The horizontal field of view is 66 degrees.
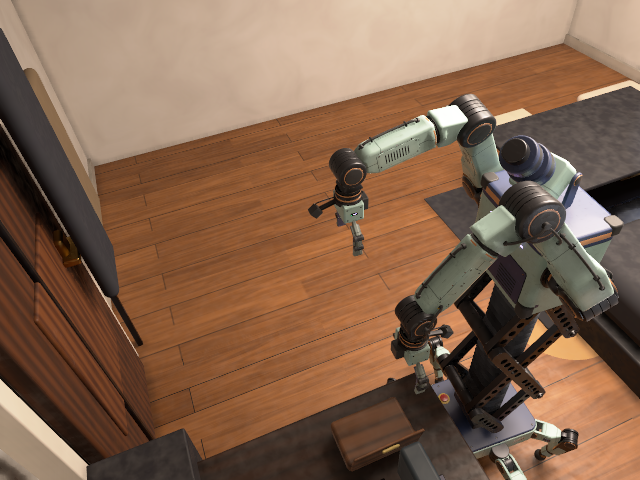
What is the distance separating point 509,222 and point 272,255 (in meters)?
2.269

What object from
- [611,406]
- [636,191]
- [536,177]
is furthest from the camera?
[636,191]

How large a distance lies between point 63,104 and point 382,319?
2702mm

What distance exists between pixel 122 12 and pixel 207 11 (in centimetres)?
56.4

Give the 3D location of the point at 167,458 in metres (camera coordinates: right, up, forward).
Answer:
(-0.430, -0.617, 1.393)

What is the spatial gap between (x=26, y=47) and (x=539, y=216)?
3239mm

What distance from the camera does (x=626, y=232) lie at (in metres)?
2.433

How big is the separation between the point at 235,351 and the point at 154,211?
4.473ft

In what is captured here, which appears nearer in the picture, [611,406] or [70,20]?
[611,406]

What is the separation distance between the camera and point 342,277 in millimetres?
2939

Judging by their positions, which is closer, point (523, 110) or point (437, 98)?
point (523, 110)

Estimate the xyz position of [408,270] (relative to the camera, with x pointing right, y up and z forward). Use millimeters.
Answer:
(528, -182, 2947)

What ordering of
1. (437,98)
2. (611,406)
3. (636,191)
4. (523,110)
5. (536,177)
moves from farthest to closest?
(437,98)
(523,110)
(636,191)
(611,406)
(536,177)

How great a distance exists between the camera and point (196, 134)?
4.056 metres

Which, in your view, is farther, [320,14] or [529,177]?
[320,14]

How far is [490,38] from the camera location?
4.552 m

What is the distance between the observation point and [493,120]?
3.691ft

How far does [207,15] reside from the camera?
11.449 feet

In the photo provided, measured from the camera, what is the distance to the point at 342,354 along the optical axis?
2569mm

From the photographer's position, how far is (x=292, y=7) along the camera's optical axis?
3679 mm

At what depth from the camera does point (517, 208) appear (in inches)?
36.67

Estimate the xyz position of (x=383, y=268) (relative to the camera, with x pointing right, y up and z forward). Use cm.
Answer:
(38.2, -17.1, 297.0)

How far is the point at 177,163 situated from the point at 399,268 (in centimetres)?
198.4
